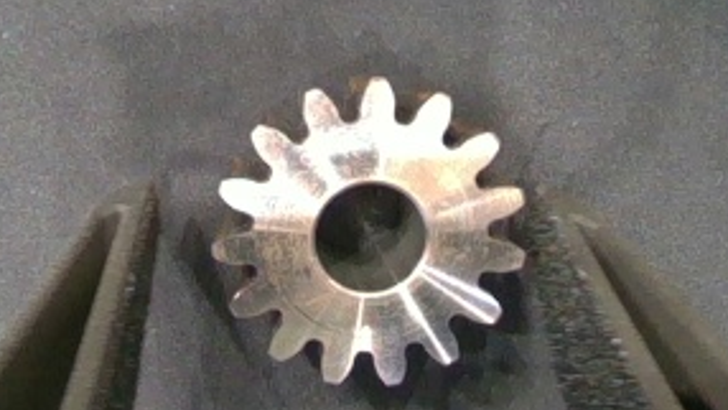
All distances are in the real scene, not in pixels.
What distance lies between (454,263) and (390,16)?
1.64 inches

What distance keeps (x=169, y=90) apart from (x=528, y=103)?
0.06m

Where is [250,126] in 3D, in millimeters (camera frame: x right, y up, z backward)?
(-18, 13, -131)

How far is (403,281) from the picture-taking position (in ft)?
0.38

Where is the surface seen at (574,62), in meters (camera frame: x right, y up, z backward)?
(0.033, 0.022, -0.136)

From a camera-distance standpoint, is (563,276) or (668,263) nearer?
(563,276)

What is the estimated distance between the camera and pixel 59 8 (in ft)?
0.41

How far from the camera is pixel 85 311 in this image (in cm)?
9.6

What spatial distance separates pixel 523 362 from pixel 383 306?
0.135ft

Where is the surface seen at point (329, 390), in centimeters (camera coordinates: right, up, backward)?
(-0.6, -3.2, -14.2)

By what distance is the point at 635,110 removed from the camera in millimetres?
139

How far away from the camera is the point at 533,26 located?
0.440 feet

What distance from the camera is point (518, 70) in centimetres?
13.5

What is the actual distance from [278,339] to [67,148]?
48 mm

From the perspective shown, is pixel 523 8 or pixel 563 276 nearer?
pixel 563 276

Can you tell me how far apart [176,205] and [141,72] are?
22 millimetres

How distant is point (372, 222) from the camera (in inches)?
4.88

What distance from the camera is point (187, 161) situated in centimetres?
13.1

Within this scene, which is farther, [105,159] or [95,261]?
[105,159]

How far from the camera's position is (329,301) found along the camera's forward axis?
4.46 inches

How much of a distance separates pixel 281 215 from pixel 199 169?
0.03 metres
